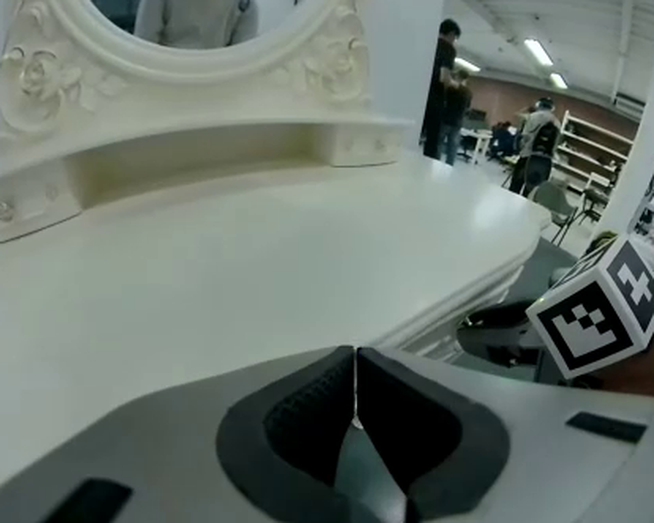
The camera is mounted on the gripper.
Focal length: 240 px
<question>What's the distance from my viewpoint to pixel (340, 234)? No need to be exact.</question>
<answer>It's 9 inches away.</answer>
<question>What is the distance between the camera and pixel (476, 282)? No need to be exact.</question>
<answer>Pixel (476, 282) sits about 7 inches away.</answer>
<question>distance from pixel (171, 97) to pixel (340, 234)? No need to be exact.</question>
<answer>The distance is about 13 inches.</answer>
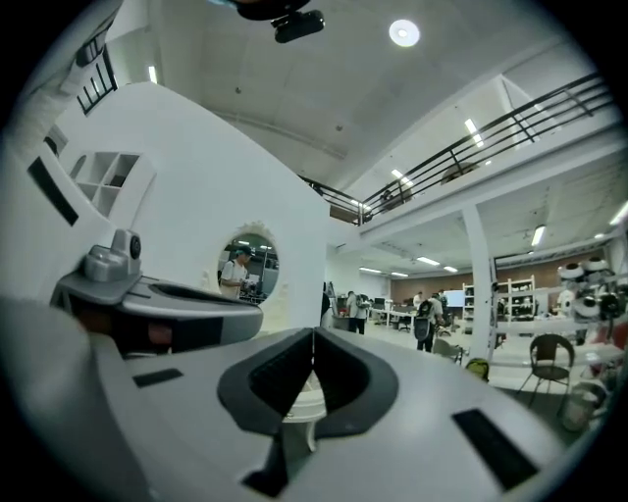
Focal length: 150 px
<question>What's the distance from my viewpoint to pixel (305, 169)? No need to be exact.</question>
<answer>It's 197 inches away.</answer>
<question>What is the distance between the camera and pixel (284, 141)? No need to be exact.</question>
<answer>Pixel (284, 141) sits about 156 inches away.</answer>
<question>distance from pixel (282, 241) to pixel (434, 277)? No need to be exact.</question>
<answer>The distance is about 249 inches.</answer>
